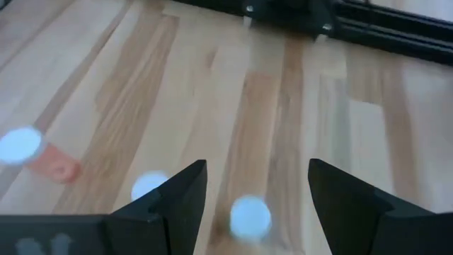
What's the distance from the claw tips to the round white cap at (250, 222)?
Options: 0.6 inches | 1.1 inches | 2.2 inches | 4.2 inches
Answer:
2.2 inches
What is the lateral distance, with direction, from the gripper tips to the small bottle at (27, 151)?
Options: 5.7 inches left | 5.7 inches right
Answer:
5.7 inches left
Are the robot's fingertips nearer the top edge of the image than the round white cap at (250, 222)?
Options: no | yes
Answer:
yes
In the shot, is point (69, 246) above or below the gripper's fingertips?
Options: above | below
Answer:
below
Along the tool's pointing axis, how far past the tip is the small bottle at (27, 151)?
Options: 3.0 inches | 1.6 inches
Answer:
1.6 inches
